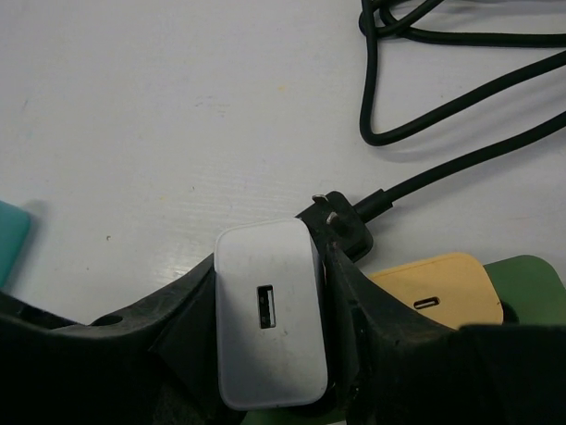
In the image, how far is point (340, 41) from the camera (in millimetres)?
229

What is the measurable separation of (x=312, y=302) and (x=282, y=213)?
9.1 cm

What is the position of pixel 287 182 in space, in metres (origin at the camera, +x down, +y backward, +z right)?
(-0.017, -0.205, 0.002)

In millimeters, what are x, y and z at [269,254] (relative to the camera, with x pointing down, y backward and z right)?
(14, -121, -4)

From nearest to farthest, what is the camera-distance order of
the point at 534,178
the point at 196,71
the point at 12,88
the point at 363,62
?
the point at 534,178, the point at 363,62, the point at 196,71, the point at 12,88

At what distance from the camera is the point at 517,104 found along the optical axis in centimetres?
18.9

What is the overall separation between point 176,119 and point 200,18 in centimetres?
8.6

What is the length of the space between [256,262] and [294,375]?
36 millimetres

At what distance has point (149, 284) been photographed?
204mm

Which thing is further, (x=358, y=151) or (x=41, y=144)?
(x=41, y=144)

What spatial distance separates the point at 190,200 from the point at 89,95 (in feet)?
0.41

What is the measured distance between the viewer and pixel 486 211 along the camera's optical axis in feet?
0.57

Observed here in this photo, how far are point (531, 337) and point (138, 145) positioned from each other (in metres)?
0.24

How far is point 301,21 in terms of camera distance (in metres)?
0.24

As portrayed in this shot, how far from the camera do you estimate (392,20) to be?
22.3 centimetres

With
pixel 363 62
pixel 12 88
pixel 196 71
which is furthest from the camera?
pixel 12 88

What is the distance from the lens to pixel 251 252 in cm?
12.1

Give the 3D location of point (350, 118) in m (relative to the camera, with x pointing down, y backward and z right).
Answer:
(-0.054, -0.209, 0.039)

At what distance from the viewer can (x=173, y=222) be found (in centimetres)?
21.3

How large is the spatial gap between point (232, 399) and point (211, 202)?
125 millimetres

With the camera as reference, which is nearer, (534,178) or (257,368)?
(257,368)

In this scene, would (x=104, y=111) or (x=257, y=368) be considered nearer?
(x=257, y=368)

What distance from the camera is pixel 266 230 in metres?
0.12
